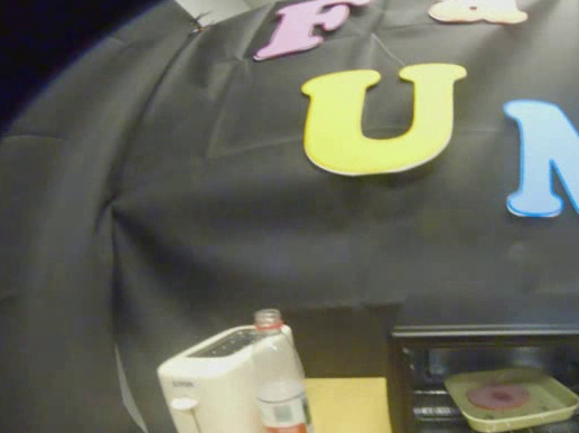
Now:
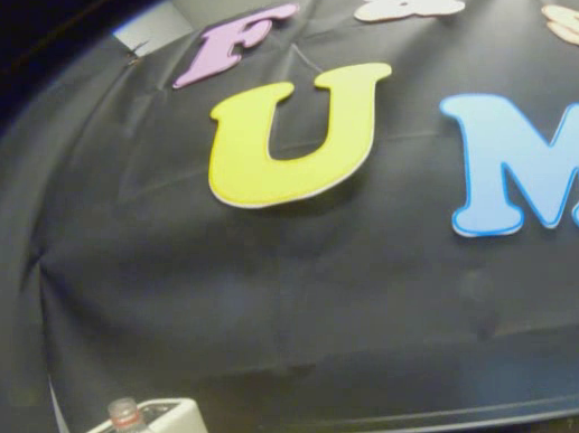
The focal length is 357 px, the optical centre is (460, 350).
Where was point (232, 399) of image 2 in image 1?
[313, 332]
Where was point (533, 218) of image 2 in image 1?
[570, 207]
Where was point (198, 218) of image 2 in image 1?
[291, 179]
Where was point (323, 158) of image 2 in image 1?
[409, 141]
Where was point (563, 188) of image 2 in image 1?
out of view
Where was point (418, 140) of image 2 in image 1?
[484, 134]
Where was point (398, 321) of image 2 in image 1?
[458, 277]
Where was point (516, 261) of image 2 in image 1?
[554, 239]
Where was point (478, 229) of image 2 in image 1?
[527, 211]
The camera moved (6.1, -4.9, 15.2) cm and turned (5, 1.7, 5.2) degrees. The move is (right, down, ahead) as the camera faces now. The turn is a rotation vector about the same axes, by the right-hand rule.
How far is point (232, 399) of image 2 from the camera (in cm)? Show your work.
Same point in image 1: (313, 332)
Lens distortion: too large to triangulate
Depth by eye: about 54.5 cm
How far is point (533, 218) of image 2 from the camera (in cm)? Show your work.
Same point in image 1: (570, 207)
Lens distortion: too large to triangulate
Depth by eye: about 54.6 cm
